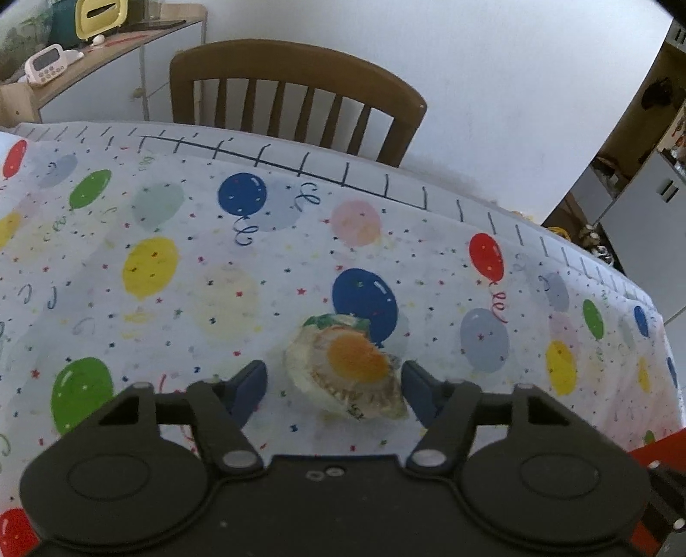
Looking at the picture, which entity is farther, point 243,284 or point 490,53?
point 490,53

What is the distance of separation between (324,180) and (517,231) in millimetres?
208

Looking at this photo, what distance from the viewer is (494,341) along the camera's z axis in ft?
0.70

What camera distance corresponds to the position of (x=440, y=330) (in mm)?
207

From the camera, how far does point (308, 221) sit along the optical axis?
234 millimetres

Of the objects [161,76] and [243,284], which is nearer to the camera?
[243,284]

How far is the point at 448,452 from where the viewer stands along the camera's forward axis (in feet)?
0.20

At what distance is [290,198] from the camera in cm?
24.2

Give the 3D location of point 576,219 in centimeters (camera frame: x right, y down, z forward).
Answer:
(192.0, -50.9, 210.2)

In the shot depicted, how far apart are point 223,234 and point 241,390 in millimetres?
129

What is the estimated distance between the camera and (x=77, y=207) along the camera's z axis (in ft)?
0.62

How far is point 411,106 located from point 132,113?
1.800ft

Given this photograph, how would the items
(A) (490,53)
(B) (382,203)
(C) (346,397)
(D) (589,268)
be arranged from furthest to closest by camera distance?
(A) (490,53), (D) (589,268), (B) (382,203), (C) (346,397)

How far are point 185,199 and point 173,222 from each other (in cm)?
2.4

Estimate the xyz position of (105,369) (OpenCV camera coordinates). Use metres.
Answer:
(-0.131, 0.049, 0.136)

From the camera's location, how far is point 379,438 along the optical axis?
0.16 meters

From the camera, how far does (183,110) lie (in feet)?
1.57

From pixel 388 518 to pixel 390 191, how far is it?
0.872 feet

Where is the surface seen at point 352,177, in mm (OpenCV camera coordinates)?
(8, -89, 275)

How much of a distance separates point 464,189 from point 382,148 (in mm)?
600

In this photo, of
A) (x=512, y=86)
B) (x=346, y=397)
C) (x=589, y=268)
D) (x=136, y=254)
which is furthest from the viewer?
(x=512, y=86)

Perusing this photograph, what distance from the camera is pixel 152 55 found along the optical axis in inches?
18.43

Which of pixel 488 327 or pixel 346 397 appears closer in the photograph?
pixel 346 397
